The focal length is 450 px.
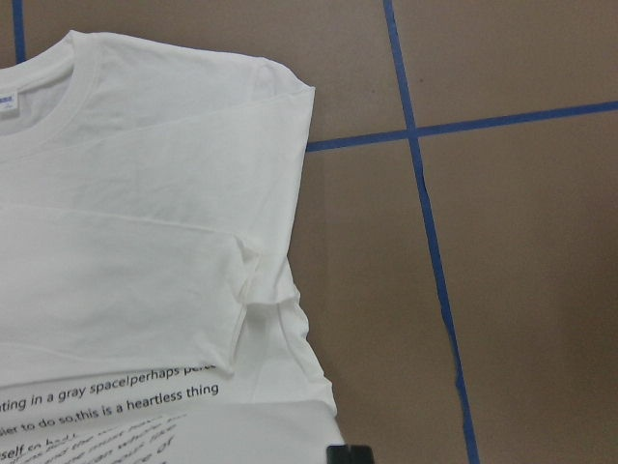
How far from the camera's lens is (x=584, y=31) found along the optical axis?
1.647 feet

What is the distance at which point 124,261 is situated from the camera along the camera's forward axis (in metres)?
0.430

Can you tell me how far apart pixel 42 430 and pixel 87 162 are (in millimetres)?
254

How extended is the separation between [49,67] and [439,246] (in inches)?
17.55

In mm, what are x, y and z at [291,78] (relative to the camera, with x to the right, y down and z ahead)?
(-20, -161, 475)

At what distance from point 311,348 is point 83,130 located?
1.044 feet

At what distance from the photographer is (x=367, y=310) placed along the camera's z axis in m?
0.441

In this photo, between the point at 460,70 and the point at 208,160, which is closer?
the point at 208,160

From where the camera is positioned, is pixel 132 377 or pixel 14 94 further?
pixel 14 94

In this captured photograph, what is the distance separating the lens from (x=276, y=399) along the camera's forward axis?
42.1 cm

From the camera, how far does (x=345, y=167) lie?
0.464m

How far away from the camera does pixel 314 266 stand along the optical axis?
447mm

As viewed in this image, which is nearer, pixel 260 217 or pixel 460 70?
pixel 260 217

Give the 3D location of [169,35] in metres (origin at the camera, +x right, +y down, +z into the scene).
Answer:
(-0.151, -0.209, 0.478)

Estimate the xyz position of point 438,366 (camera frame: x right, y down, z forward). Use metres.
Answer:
(0.125, 0.133, 0.436)

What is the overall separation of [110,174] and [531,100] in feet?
1.478

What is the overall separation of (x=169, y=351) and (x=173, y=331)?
19mm

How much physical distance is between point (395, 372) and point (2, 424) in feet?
1.188

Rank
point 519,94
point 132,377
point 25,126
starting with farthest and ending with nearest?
point 519,94
point 25,126
point 132,377

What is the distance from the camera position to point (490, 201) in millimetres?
465

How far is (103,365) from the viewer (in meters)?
0.418

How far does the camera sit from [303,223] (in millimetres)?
453

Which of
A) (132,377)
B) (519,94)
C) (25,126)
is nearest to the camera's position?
(132,377)
